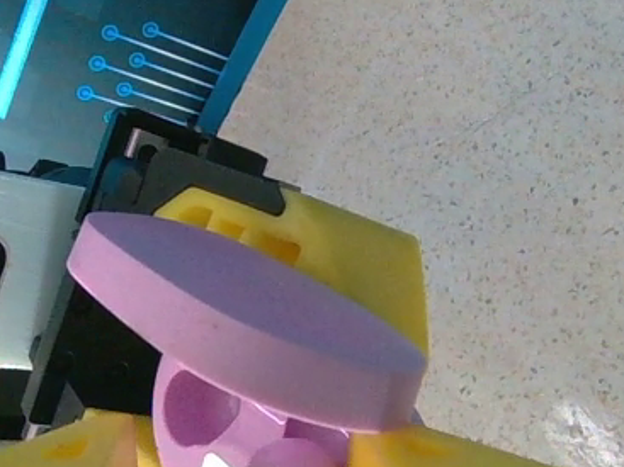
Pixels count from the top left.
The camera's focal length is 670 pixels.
Which has more distance from the camera: pixel (463, 245) or pixel (402, 97)?

Pixel (402, 97).

depth of pixel (380, 146)
Use centimeters. Roughly is fine. Say it as you would aloud.

Fifty centimetres.

Okay, how far behind pixel (249, 364) does pixel (147, 450) sit (centimeters)? Roughly is fine. Say it as you would aloud.

Six centimetres.

Hey, which is nearer the camera, pixel (369, 138) or pixel (602, 262)?

Pixel (602, 262).

How far does pixel (147, 450) sit from pixel (380, 146) (centimeters)? Roughly is fine. Say it as you would aloud.

Thirty-nine centimetres.

For the log: distance between pixel (249, 364) and pixel (602, 262) (centimeters)? Roughly is fine. Say it as you would aloud.

Thirty-two centimetres.

